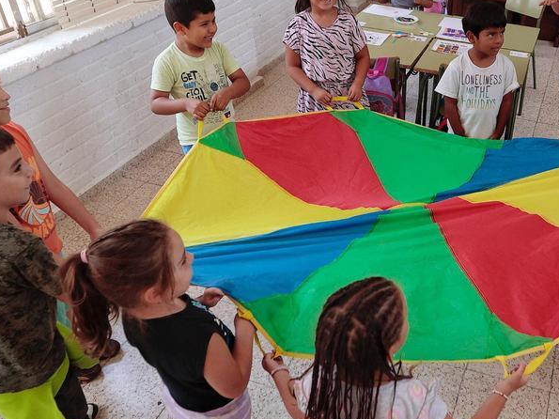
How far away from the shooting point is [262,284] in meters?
1.86

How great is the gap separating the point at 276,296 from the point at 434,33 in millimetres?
2596

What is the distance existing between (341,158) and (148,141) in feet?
6.35

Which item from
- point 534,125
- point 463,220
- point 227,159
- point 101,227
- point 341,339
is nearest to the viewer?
point 341,339

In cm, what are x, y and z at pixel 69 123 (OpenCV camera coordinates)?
(-117, -49, 339)

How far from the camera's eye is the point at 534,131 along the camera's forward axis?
12.8 feet

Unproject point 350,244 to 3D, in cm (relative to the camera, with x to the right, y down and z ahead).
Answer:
(27, 13, 204)

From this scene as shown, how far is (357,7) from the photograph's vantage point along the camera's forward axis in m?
6.67

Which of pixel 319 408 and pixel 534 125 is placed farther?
pixel 534 125

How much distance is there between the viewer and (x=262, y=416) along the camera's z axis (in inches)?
86.9

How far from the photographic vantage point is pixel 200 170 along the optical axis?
2370 mm

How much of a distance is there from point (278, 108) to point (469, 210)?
2.70 meters

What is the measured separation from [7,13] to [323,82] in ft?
5.82

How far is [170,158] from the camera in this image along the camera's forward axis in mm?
3974

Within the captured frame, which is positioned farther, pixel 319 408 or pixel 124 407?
pixel 124 407

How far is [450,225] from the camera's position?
2048 mm

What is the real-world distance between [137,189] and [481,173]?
7.22 feet

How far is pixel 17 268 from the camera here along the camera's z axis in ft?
5.32

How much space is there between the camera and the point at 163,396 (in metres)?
2.33

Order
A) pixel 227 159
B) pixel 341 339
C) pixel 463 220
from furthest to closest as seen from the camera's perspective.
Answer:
pixel 227 159, pixel 463 220, pixel 341 339

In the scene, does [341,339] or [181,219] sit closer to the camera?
[341,339]

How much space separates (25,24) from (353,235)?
232 centimetres

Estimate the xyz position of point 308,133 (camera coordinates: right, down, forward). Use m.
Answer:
(0.14, -0.34, 2.56)
